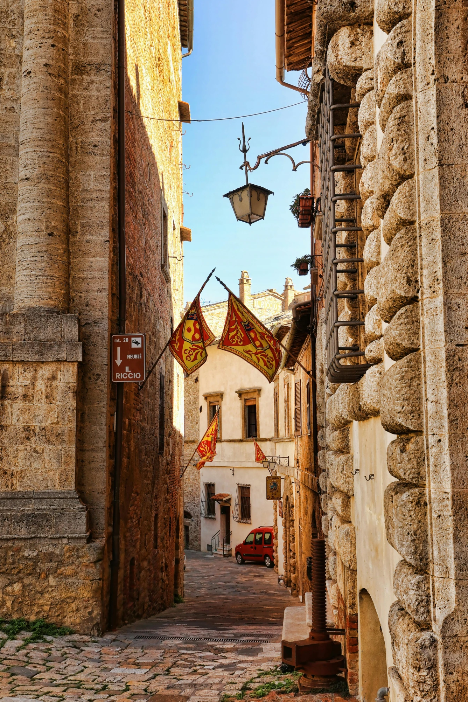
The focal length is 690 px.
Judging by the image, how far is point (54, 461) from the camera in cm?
790

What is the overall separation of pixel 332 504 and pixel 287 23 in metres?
7.39

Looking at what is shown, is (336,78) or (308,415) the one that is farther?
(308,415)

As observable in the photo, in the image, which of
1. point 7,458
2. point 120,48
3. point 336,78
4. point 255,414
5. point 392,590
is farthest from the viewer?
point 255,414

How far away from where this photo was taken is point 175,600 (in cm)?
1464

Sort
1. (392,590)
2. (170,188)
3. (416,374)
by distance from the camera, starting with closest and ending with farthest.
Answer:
(416,374), (392,590), (170,188)

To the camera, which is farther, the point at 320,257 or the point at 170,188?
the point at 170,188

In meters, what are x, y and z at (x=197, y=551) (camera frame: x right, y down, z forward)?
(-1.75, 9.75, 33.28)

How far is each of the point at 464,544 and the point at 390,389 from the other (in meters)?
0.64

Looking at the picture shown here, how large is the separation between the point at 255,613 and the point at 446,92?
9800 millimetres

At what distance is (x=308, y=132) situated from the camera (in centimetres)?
613

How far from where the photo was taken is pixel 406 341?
249cm

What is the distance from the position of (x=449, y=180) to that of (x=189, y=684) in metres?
4.86

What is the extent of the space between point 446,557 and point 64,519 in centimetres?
624

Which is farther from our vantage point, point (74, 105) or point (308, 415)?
point (308, 415)

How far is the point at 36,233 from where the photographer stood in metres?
8.28

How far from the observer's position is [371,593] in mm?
3858

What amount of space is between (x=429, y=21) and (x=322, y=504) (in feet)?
21.7

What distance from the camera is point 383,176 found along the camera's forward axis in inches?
112

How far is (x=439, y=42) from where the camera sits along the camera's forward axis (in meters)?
2.44

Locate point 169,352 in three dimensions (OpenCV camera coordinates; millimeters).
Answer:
(-1484, 35, 15856)

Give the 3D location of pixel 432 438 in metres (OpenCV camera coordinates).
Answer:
(0.66, 0.29, 2.32)

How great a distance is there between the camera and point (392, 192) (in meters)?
2.80
